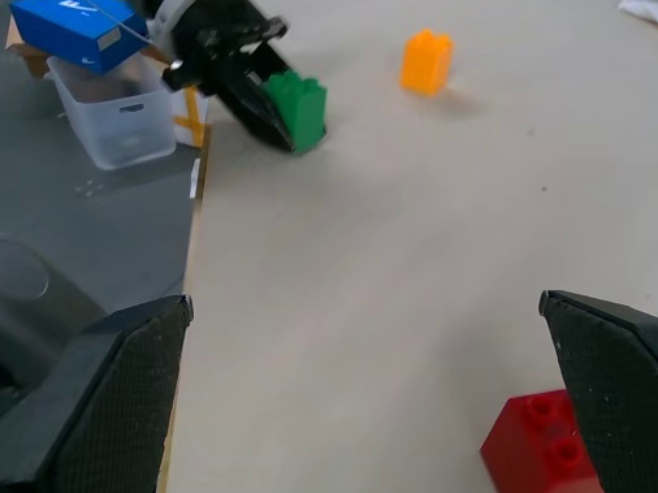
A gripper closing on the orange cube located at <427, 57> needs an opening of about 36 millimetres.
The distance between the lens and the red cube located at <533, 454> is 161 millimetres.
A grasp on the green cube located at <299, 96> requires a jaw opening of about 32 millimetres.
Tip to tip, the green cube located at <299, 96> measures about 47 millimetres.
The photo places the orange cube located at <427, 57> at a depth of 409 millimetres.
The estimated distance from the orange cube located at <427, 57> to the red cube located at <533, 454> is 334 millimetres.
